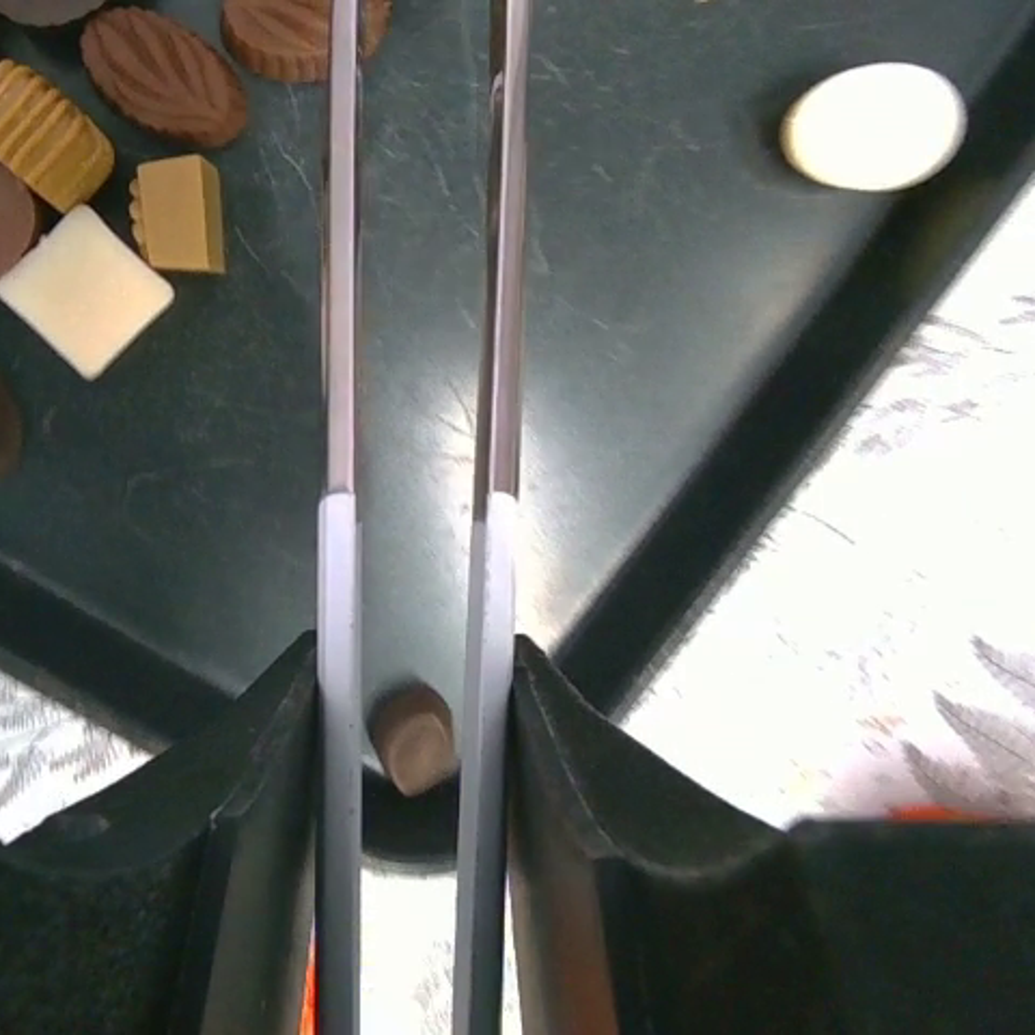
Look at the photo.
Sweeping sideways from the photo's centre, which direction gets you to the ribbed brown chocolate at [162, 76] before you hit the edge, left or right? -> left
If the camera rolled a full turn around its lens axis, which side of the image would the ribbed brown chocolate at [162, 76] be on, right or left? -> left
